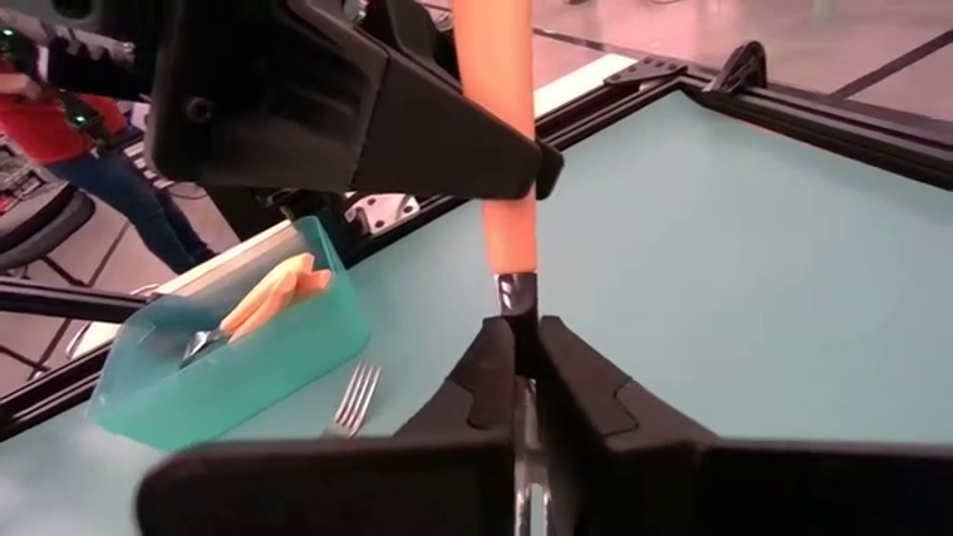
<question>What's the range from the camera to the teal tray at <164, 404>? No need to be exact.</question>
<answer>32 cm</answer>
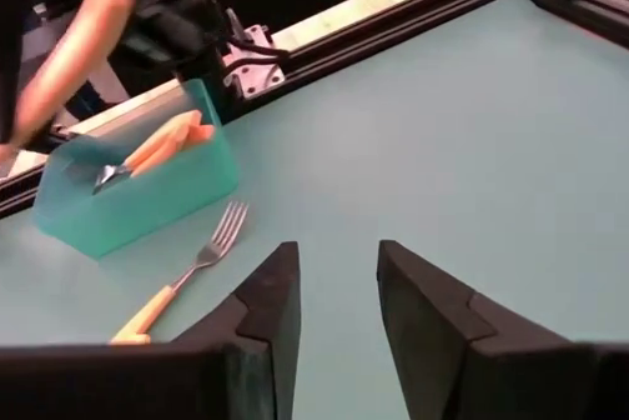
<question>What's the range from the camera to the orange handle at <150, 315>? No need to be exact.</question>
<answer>31 cm</answer>
